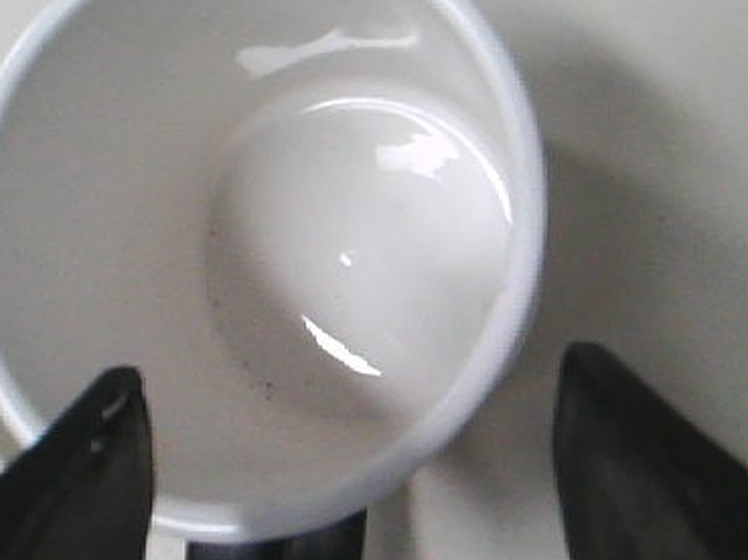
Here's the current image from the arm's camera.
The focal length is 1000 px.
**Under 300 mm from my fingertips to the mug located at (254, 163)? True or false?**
True.

